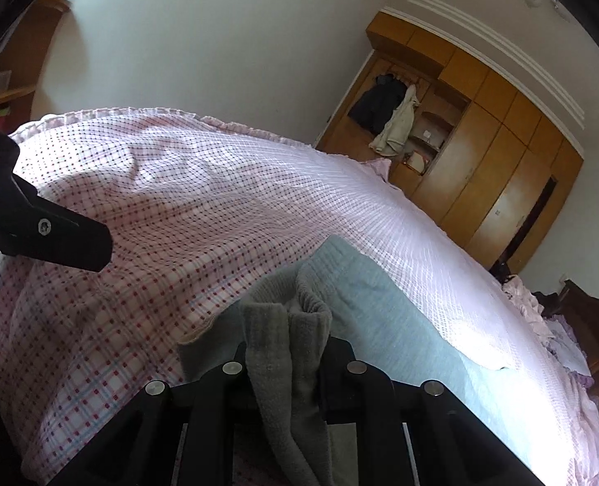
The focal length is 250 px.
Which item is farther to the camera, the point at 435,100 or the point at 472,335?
the point at 435,100

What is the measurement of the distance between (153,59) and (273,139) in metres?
1.01

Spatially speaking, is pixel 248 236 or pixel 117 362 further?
pixel 248 236

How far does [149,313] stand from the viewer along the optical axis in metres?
0.11

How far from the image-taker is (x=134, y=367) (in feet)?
0.28

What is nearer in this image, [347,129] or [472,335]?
[472,335]

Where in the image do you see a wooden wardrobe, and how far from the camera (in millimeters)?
(497,163), 2023 millimeters

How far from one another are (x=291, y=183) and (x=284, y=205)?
84 millimetres

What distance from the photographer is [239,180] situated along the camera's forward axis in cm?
29.9

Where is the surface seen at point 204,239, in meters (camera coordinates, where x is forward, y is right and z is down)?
(0.179, -0.070, -0.003)

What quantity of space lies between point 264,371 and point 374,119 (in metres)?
3.26

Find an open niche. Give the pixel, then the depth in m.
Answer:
(432, 133), 2.628 m

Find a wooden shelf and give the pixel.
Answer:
[11, 81]

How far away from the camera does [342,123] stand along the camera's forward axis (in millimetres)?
3101

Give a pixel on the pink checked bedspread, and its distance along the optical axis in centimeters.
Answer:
(180,208), 19.4 centimeters

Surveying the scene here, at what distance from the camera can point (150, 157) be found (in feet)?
0.74

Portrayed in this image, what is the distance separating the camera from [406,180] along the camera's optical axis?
2.65 meters

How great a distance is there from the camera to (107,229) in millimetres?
82

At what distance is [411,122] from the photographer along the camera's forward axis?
8.716 ft

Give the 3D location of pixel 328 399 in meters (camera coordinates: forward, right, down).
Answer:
(0.065, 0.009, 0.047)

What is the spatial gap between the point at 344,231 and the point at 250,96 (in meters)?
1.87
